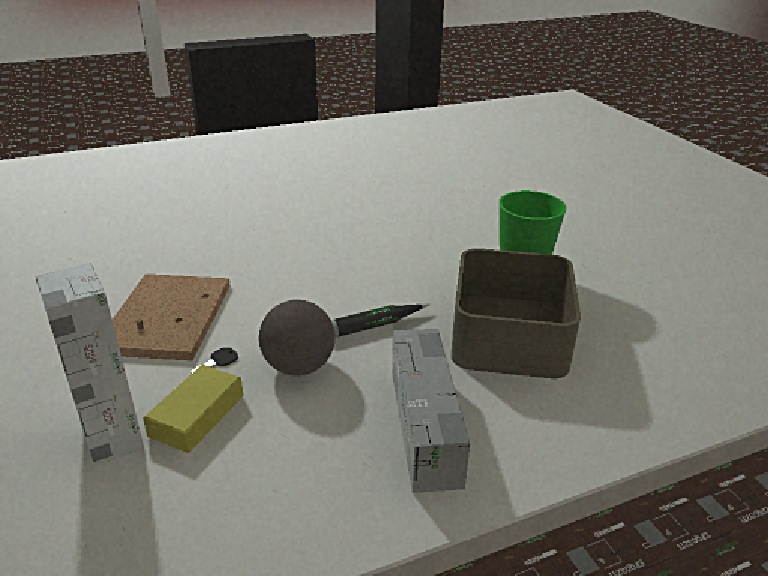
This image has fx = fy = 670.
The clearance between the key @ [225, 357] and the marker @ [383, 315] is 8.3 cm.
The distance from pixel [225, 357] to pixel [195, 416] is 10.0 cm.
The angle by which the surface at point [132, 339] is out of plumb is 89°.
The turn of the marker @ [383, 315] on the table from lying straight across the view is 25°.
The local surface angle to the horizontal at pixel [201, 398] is 0°.
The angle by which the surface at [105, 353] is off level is 90°.
